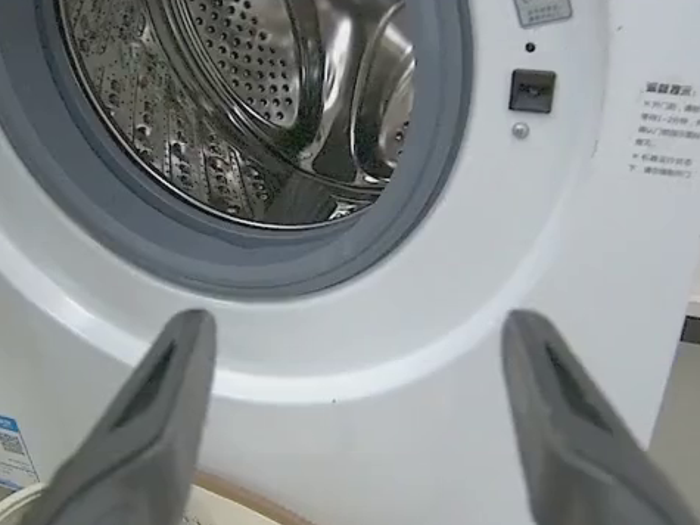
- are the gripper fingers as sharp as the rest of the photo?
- no, they're blurrier
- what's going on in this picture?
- two grey gripper fingers are in front of a white front-loading washing machine with its door open and its metal drum showing.
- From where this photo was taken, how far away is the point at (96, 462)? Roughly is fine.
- 8 cm
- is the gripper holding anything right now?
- no, nothing between the fingers
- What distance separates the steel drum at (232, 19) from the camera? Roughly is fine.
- 80 cm
